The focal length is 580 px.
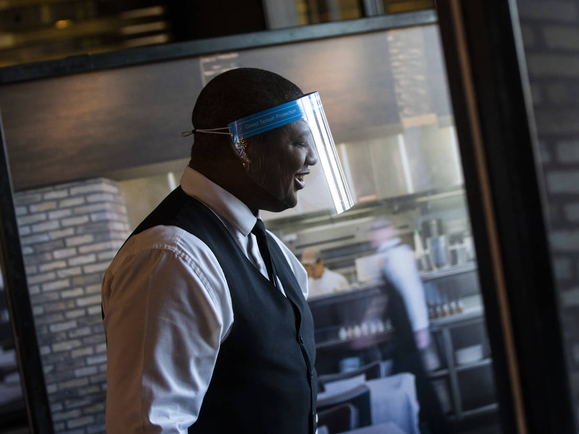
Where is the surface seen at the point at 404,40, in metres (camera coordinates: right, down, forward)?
(0.47, -0.72, 2.34)

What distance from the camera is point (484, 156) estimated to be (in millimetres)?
471

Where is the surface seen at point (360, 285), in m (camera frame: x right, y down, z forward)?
(0.29, 0.28, 2.33)

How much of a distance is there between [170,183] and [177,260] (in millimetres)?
1197

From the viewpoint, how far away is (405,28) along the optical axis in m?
2.33

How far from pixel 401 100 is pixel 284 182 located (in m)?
1.17

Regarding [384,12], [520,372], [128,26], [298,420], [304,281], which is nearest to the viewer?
[520,372]

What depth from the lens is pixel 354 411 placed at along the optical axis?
230cm

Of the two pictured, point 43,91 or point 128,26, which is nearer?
point 43,91

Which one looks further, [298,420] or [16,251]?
[16,251]

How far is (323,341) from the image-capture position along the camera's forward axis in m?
2.30

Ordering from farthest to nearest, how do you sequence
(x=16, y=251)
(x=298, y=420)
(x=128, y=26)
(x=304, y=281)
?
1. (x=128, y=26)
2. (x=16, y=251)
3. (x=304, y=281)
4. (x=298, y=420)

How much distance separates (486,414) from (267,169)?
1.67 metres

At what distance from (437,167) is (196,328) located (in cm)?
158

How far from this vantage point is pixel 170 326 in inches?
40.4

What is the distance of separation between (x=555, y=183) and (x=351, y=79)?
192 cm

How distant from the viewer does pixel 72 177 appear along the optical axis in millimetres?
2163

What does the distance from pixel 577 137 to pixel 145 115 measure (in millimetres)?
1903

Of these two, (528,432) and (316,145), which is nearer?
(528,432)

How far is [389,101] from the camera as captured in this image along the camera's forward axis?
2355 millimetres

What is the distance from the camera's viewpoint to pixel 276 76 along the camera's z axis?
1.42 m

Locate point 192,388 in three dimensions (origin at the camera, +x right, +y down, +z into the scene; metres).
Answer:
(-0.17, 0.31, 1.04)

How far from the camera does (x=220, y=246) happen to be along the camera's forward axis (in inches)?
47.7
